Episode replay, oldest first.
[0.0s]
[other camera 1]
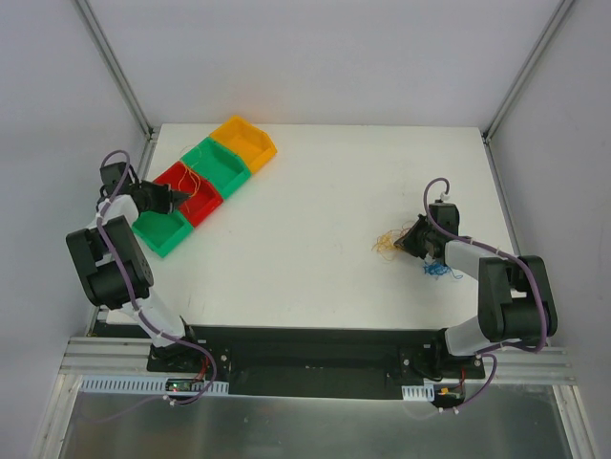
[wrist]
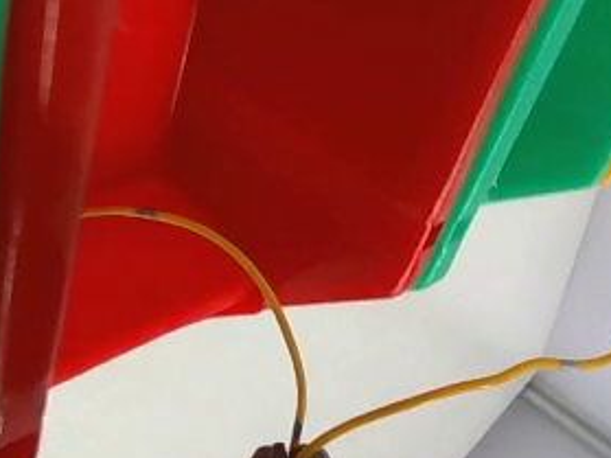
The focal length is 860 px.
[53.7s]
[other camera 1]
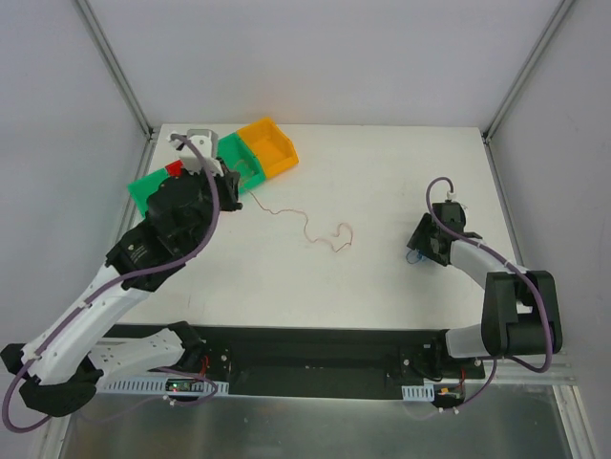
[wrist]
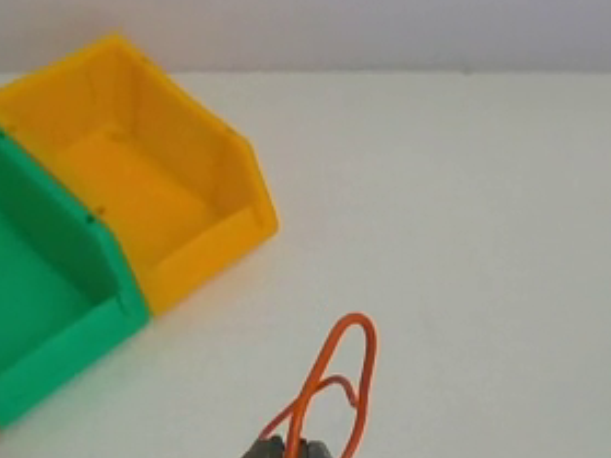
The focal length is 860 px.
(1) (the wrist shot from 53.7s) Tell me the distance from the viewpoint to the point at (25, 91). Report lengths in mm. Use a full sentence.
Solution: The photo places the point at (25, 91) at a depth of 596 millimeters.
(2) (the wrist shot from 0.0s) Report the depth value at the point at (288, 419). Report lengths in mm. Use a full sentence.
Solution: The point at (288, 419) is at a depth of 451 millimeters.
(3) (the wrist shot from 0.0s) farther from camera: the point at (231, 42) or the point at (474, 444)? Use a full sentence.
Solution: Ranking the point at (231, 42) and the point at (474, 444) by depth, the farther comes out as the point at (474, 444).
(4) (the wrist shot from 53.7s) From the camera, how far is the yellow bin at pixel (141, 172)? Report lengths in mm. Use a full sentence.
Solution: The distance between the lens and the yellow bin at pixel (141, 172) is 661 millimeters.
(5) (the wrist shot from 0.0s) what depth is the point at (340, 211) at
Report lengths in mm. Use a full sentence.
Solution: The camera is separated from the point at (340, 211) by 249 millimeters.
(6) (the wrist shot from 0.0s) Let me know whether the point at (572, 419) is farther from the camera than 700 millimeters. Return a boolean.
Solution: true
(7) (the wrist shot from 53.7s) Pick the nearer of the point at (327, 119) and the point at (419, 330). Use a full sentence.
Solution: Of the point at (327, 119) and the point at (419, 330), the camera is closer to the point at (419, 330).
